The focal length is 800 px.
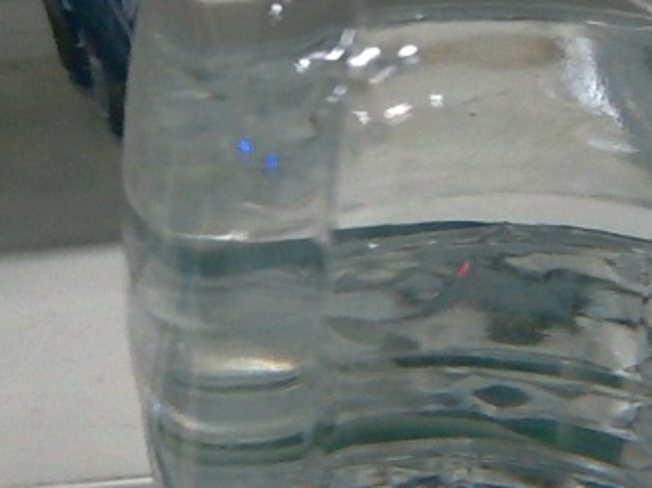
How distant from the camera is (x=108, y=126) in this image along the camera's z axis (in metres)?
0.497

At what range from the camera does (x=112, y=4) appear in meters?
0.408

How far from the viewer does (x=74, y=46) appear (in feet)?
1.589

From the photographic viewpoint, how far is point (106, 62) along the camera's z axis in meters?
0.436

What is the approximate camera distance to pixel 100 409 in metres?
0.344

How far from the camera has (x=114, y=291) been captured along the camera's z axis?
0.394 metres
